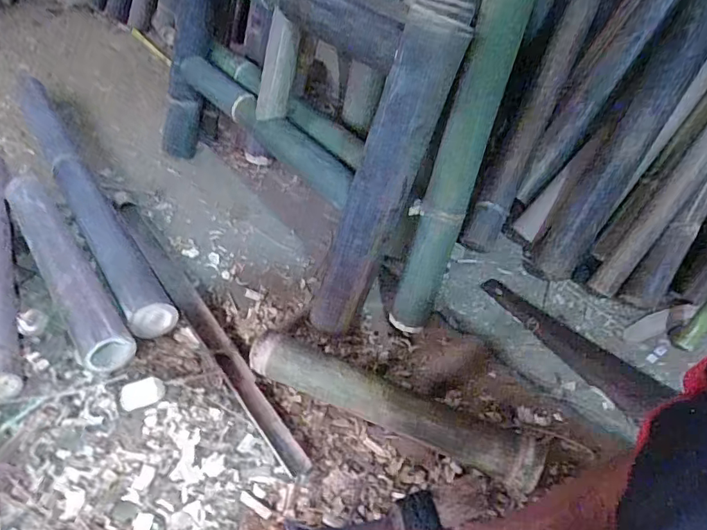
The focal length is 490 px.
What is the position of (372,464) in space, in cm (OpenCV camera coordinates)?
(2.5, 26.5, 64.9)

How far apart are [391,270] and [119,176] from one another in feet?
2.081

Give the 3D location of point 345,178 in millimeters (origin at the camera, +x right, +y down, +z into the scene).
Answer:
(-11, -123, 694)

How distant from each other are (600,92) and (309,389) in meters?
0.766

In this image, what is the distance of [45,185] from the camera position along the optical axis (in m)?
1.010

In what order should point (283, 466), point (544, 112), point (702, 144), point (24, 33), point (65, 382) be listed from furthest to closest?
point (24, 33)
point (544, 112)
point (702, 144)
point (65, 382)
point (283, 466)

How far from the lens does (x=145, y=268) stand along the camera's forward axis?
0.840m

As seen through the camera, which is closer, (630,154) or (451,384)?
(451,384)

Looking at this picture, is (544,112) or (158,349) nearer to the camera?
(158,349)

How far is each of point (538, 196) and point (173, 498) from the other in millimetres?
823

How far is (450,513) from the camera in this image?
580mm

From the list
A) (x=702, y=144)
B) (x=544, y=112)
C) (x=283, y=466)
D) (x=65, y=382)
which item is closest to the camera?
(x=283, y=466)

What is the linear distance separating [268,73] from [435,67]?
0.338 meters

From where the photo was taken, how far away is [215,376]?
722mm

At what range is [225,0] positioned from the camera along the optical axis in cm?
99.7

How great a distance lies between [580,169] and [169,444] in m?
0.857

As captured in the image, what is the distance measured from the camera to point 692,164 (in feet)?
2.671

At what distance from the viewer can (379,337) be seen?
0.784 metres

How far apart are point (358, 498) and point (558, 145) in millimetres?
729

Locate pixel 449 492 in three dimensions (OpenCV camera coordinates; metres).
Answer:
(0.116, 0.275, 0.591)

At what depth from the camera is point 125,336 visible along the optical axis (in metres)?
0.710

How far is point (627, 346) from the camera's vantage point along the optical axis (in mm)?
809

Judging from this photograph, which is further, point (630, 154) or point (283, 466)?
point (630, 154)
